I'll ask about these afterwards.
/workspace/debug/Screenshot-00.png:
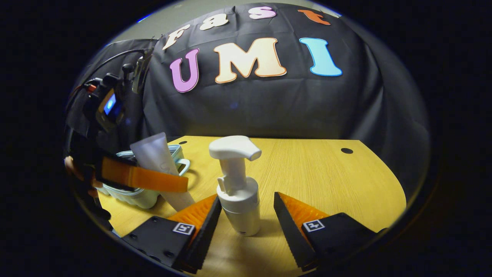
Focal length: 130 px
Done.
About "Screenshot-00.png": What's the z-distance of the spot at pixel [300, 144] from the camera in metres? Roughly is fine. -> The camera is 0.54 m from the spot at pixel [300, 144].
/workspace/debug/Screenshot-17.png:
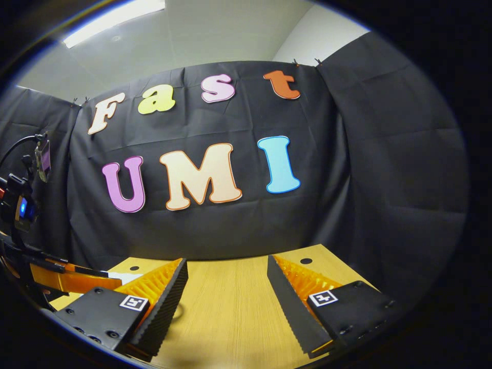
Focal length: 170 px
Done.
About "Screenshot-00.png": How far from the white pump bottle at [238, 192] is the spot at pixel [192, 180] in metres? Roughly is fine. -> approx 0.31 m
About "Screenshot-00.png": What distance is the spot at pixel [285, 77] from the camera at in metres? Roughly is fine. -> Approximately 0.50 m.
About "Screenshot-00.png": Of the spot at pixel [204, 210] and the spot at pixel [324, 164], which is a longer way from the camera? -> I'd go with the spot at pixel [324, 164].
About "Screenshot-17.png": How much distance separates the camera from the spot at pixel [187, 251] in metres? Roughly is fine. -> 0.76 m.
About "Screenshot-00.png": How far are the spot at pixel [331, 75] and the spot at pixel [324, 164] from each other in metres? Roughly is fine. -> 0.49 m or so.
